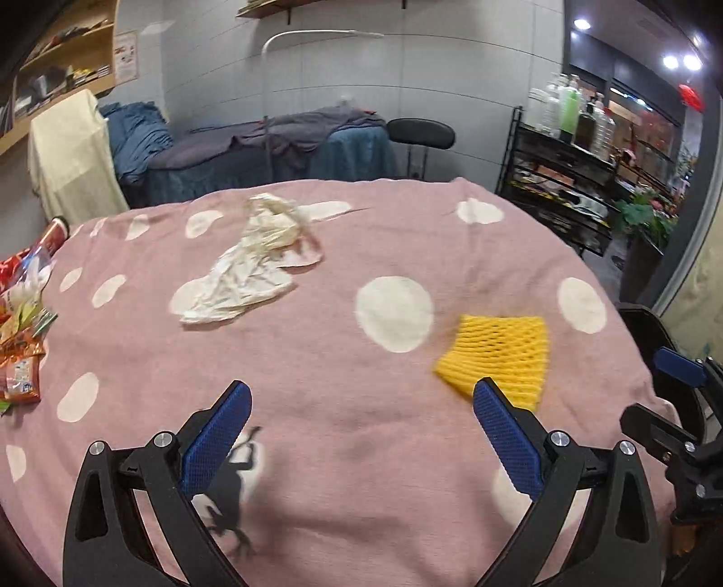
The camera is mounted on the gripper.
Input: Distance to the crumpled white plastic bag at (246, 267) exceeds distance to the pink dotted tablecloth at (316, 361) by how much, in centimeters? Answer in a sentence.
Output: The camera's distance to the crumpled white plastic bag at (246, 267) is greater than its distance to the pink dotted tablecloth at (316, 361) by 5.4 cm.
Input: Can you measure point (483, 193) to the black stool at (420, 133), in centimeters? Answer in a sentence.
Output: The actual distance between point (483, 193) and the black stool at (420, 133) is close to 90.7 cm.
Input: Which is further into the scene, the cloth-covered bed at (271, 154) or the black stool at (420, 133)? Answer in a sentence.
Output: For the cloth-covered bed at (271, 154) versus the black stool at (420, 133), the deeper object is the black stool.
Input: Please compute the straight-line distance between the pink dotted tablecloth at (316, 361) and point (204, 123). Use centimeters. Answer in a sentence.
Output: The distance from the pink dotted tablecloth at (316, 361) to point (204, 123) is 242.5 cm.
